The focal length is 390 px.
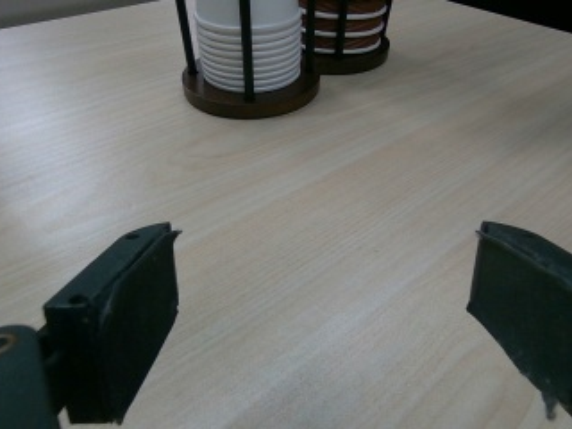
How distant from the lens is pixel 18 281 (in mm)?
173

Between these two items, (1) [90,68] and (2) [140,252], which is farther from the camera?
(1) [90,68]

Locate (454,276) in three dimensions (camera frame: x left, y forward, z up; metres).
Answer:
(-0.076, 0.173, -0.028)

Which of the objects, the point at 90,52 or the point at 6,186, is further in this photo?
the point at 90,52

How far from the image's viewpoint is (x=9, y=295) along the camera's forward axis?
16.7 centimetres

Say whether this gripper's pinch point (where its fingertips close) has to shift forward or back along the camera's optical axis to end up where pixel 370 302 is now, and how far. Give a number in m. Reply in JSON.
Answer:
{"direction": "forward", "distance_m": 0.050}

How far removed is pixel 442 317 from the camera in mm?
158

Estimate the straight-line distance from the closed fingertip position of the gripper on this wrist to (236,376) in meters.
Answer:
0.065

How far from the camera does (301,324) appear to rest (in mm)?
156

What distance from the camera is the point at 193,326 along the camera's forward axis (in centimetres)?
15.6

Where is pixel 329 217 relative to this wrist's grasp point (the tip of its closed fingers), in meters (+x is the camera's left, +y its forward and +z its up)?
(-0.011, 0.088, 0.006)

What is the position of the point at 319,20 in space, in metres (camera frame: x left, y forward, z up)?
(-0.027, 0.308, 0.155)

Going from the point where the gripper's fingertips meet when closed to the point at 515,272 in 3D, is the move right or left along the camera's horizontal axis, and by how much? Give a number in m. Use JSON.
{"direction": "right", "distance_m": 0.036}

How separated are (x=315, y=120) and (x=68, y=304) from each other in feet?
0.761

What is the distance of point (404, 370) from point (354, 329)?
0.024m

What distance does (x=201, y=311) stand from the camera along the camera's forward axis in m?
0.161

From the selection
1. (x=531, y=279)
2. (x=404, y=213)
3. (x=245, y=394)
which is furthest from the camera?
(x=404, y=213)

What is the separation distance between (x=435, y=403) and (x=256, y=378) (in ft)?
0.207

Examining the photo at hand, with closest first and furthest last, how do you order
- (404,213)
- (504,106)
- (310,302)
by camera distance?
1. (310,302)
2. (404,213)
3. (504,106)

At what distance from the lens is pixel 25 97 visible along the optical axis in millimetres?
303

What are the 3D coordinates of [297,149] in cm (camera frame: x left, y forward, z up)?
(-0.8, 24.8, 4.2)

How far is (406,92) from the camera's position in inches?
11.96

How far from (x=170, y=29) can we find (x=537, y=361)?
44.6 centimetres

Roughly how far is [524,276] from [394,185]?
14.6cm

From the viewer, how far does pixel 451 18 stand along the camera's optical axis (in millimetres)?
434

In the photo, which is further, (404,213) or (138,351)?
(404,213)
